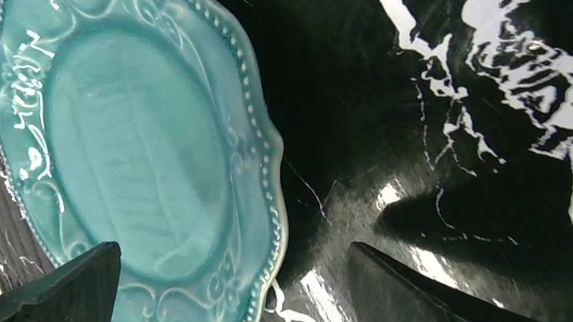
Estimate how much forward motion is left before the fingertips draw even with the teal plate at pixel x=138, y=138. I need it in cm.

7.5

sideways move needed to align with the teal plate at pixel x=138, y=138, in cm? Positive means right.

-4.6

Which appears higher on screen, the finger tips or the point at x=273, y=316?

the finger tips

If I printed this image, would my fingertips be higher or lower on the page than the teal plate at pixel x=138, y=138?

lower

